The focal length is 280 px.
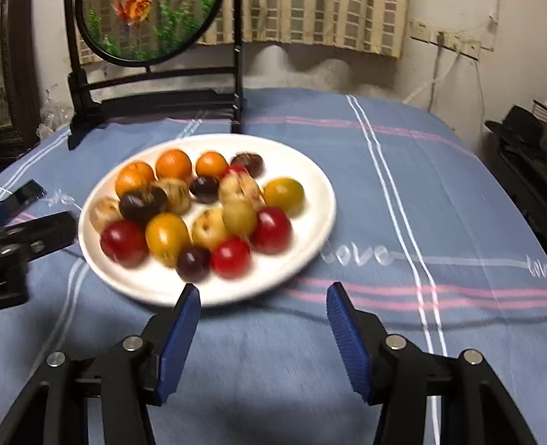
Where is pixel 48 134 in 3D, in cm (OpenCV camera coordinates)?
(-106.5, -41.6, 94.3)

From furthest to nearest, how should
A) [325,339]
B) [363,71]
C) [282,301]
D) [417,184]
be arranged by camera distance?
[363,71]
[417,184]
[282,301]
[325,339]

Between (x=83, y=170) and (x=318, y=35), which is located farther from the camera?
(x=318, y=35)

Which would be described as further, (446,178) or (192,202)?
(446,178)

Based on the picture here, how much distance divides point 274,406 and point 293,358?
0.037m

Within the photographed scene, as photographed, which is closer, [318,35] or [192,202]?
[192,202]

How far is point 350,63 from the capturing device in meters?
0.917

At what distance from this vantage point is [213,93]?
0.448 meters

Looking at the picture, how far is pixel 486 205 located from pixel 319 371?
1.006ft

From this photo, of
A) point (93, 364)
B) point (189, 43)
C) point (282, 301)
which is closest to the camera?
point (93, 364)

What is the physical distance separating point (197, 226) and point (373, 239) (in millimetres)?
161

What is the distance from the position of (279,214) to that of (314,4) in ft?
2.953

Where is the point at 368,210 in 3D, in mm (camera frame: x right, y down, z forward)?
(101, -13, 283)

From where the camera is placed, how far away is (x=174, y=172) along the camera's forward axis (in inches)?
11.03

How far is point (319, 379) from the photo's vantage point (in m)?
0.160

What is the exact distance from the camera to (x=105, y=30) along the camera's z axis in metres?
0.347

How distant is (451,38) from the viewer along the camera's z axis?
0.753m

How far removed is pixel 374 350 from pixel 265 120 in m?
0.444

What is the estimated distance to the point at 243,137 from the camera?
349 mm

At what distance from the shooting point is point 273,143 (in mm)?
336

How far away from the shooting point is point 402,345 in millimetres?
72

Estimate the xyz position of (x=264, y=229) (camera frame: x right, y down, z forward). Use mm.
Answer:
(-7, 5, 218)

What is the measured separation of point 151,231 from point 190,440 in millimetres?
161
